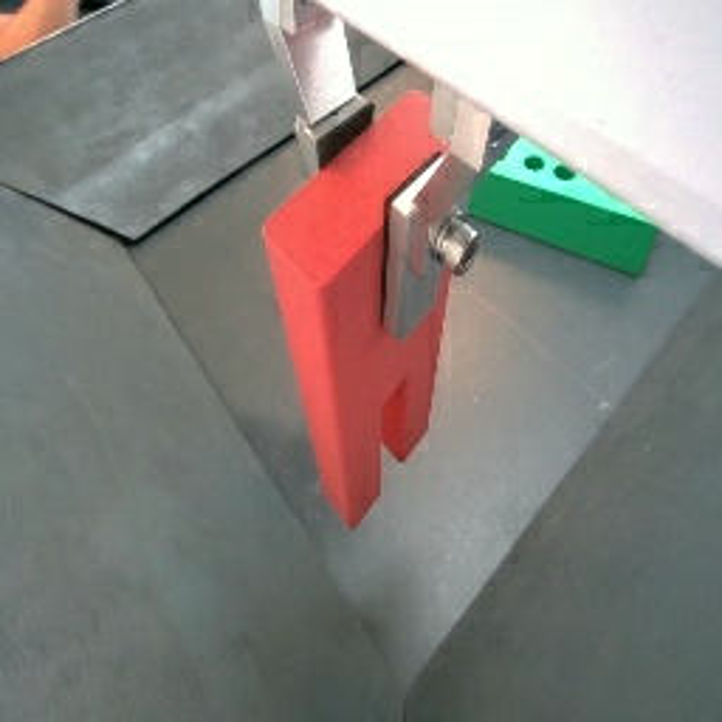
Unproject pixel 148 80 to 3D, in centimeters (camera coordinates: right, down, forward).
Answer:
(-26.7, -27.5, 56.8)

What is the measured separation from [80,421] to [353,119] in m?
0.274

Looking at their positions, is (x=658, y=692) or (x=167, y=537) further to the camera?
(x=167, y=537)

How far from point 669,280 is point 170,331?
0.509 m

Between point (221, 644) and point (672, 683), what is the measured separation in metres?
0.220

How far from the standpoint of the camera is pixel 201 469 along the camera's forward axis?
33.5cm

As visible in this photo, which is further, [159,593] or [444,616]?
[444,616]

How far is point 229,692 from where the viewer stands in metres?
0.229

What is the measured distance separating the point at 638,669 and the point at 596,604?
1.55 inches

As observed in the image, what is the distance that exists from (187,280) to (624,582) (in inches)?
18.63

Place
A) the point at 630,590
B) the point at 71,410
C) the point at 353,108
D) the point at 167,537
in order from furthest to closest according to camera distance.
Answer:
the point at 71,410, the point at 167,537, the point at 630,590, the point at 353,108

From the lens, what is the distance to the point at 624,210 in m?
0.419

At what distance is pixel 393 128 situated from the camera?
13.4 cm

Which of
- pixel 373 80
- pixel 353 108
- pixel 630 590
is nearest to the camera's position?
pixel 353 108

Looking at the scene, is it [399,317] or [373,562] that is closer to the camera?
[399,317]

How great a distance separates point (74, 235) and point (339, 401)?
0.485m

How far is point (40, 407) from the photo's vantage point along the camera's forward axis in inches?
11.75

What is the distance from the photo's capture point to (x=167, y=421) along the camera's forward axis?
13.96 inches

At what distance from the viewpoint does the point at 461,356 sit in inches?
16.57

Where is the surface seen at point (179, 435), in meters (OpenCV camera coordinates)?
(-0.138, 0.045, 0.349)

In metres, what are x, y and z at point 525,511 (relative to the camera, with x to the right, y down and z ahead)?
(0.136, 0.089, 0.343)

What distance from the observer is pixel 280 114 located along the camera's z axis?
0.630 meters

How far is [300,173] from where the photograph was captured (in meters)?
0.598
